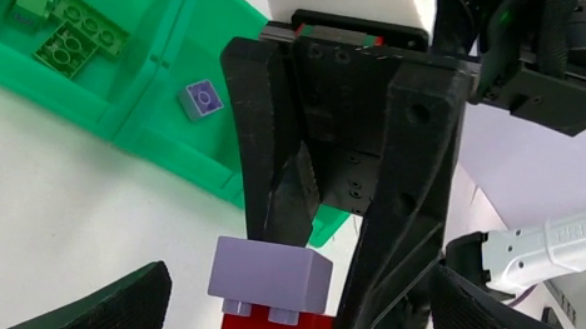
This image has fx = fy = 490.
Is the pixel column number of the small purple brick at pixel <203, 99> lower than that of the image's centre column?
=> yes
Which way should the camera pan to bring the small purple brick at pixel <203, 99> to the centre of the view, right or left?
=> left
